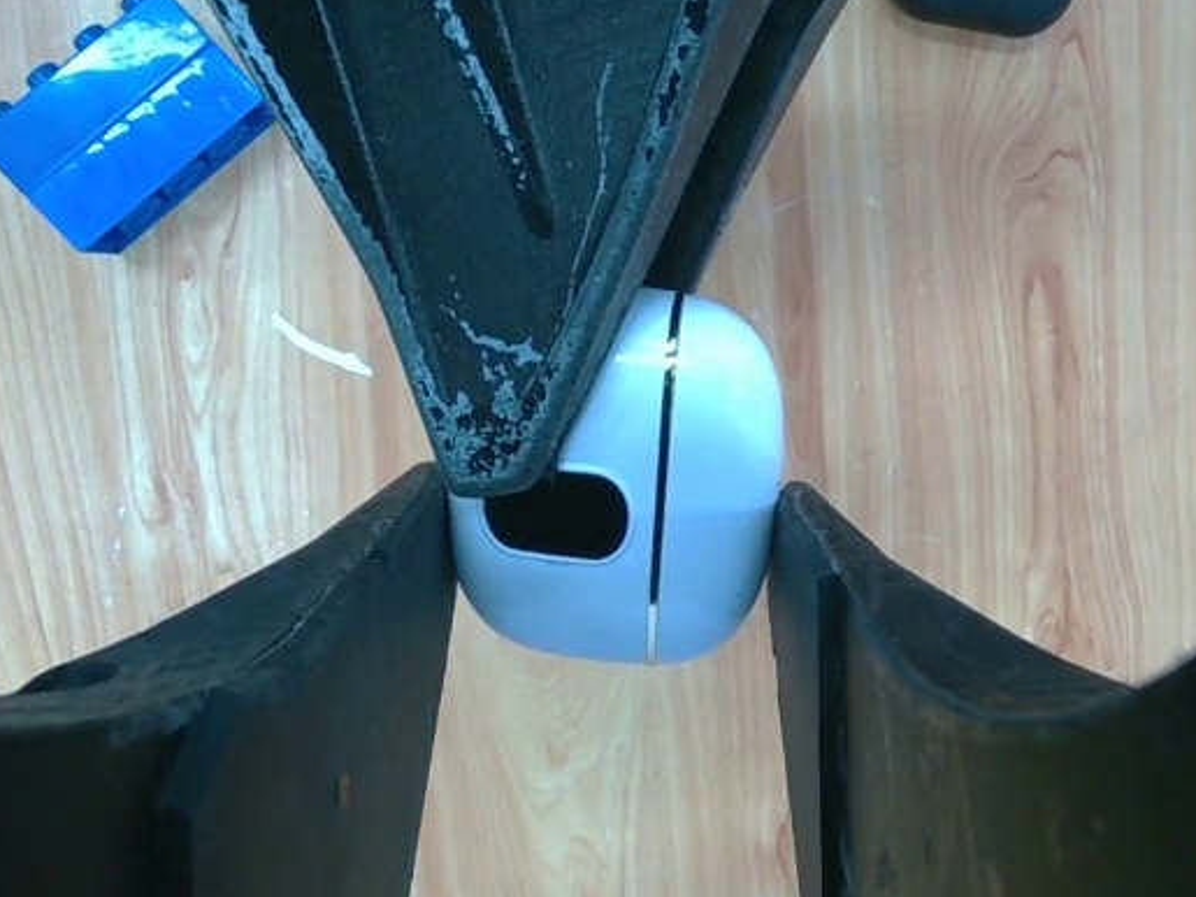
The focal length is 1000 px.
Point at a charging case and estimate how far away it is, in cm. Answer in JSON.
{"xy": [714, 451], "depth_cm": 12.3}
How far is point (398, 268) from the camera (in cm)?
11.5
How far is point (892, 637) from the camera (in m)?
0.084
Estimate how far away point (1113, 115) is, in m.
0.355
